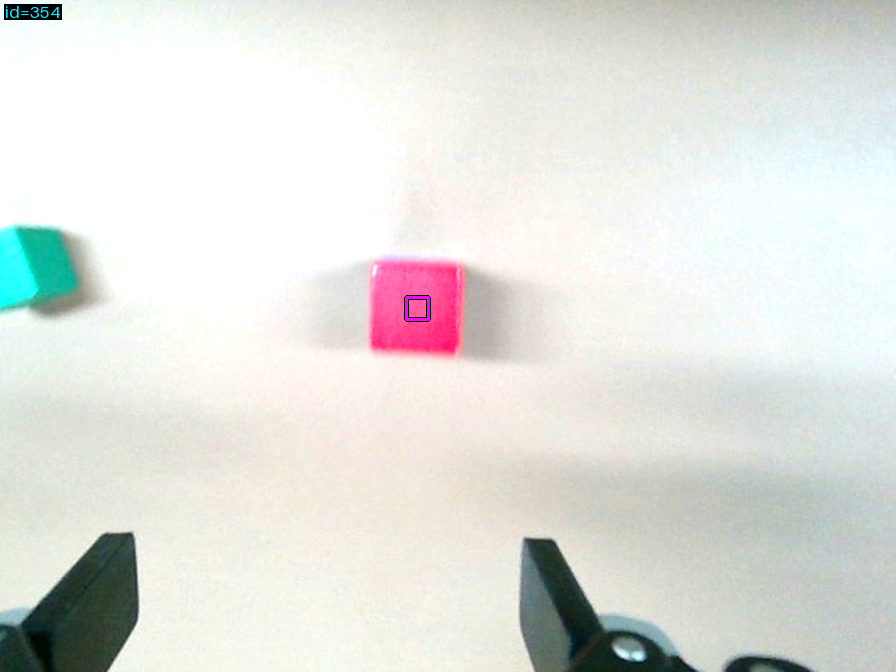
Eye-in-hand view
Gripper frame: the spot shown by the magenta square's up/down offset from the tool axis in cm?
3.8 cm up.
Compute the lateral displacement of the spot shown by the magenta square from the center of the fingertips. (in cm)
3.5 cm right.
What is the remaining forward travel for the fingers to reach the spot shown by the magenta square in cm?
22.6 cm.
